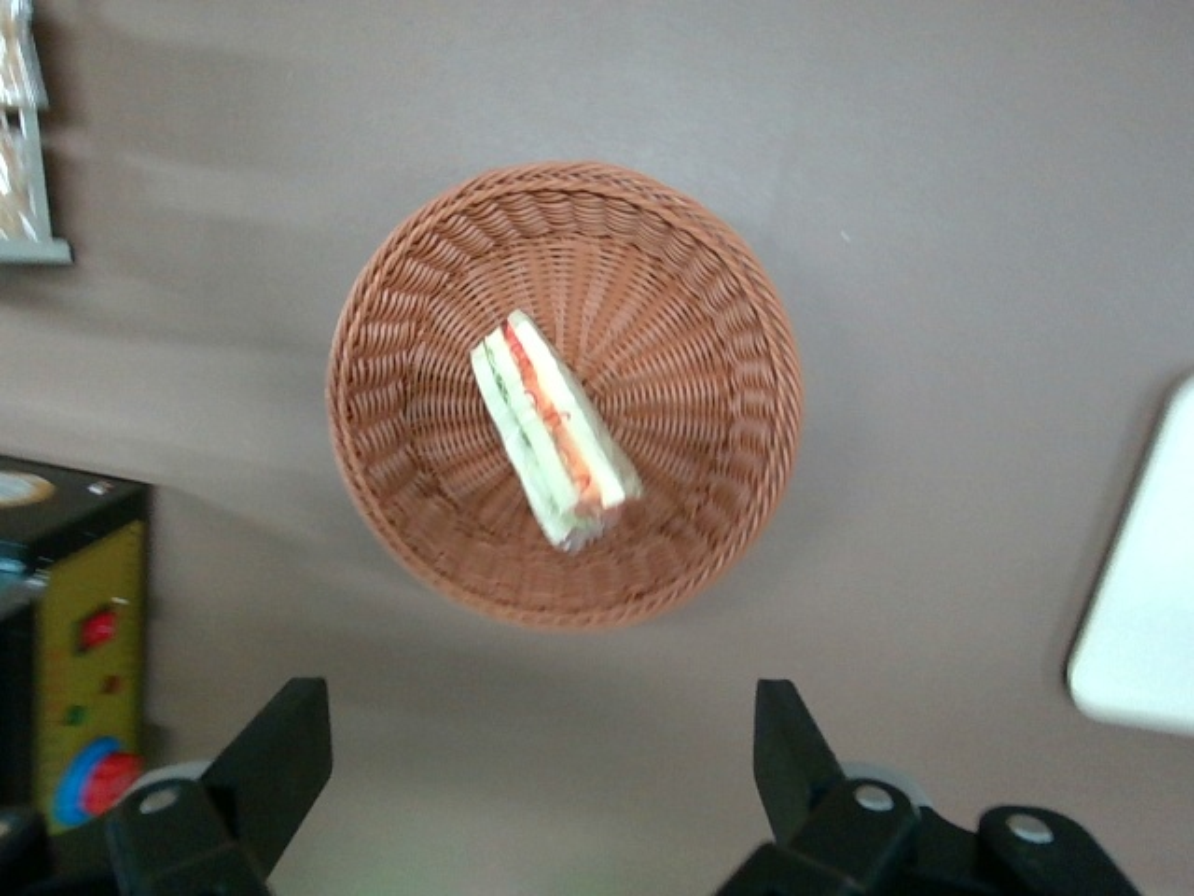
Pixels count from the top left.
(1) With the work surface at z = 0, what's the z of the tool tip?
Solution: Approximately 34.8 cm
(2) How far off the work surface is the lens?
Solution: Approximately 49.2 cm
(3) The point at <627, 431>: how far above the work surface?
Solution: Approximately 1.6 cm
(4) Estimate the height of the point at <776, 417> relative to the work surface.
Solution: Approximately 5.4 cm
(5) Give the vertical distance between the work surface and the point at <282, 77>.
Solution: Approximately 0.0 cm
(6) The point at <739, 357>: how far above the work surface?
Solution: Approximately 2.3 cm
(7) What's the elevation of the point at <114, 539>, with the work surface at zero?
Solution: Approximately 4.5 cm
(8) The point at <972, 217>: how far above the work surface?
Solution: Approximately 0.0 cm
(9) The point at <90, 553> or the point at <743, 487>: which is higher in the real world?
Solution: The point at <90, 553>
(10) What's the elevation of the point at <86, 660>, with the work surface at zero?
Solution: Approximately 7.3 cm
